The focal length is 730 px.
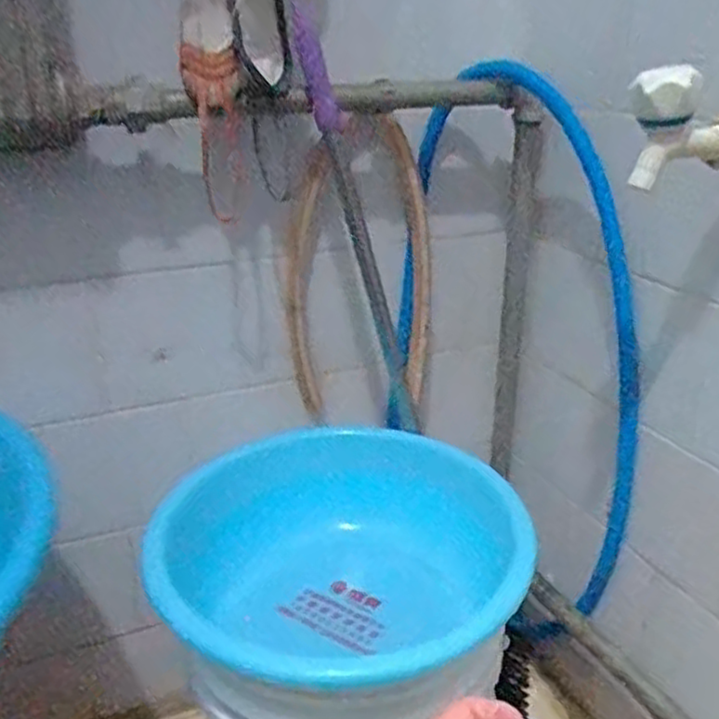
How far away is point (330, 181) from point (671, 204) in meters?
0.340

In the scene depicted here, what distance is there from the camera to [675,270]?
68.3 centimetres

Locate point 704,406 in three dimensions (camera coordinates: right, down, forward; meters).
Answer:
(0.336, 0.046, 0.715)

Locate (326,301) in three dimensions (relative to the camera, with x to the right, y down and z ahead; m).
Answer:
(-0.041, -0.071, 0.901)

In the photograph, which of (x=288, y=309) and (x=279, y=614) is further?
(x=288, y=309)

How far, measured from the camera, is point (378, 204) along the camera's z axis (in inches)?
32.73

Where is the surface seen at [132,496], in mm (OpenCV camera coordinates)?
(-276, 167, 893)

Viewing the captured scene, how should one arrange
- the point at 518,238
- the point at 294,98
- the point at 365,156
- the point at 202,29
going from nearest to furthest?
the point at 202,29 < the point at 294,98 < the point at 365,156 < the point at 518,238

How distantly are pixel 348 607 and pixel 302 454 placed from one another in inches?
6.43

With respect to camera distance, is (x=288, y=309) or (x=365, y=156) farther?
(x=288, y=309)

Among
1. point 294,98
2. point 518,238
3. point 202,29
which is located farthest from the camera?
point 518,238

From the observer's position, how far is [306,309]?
903 millimetres

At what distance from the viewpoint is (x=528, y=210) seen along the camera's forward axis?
853 millimetres

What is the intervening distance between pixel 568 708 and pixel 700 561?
1.109 ft

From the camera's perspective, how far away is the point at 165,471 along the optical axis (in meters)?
0.908

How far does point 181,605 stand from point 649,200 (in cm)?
57.2

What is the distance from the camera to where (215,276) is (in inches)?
32.62

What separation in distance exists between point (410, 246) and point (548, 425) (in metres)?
0.286

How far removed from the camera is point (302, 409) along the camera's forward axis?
977mm

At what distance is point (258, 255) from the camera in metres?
0.833

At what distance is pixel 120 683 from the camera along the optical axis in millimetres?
955

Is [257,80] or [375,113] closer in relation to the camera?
[257,80]

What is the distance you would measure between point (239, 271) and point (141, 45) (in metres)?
0.249
